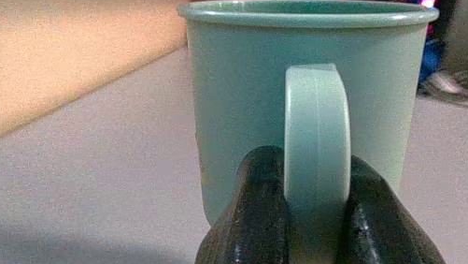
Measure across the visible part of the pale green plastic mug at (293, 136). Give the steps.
Physical span: about 6.9 cm
Opposite edges: (196, 136), (406, 136)
Span in pixels = 406 - 196 = 210 px
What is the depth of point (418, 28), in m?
0.104
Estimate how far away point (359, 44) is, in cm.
9.1
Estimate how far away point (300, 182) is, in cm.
7.1
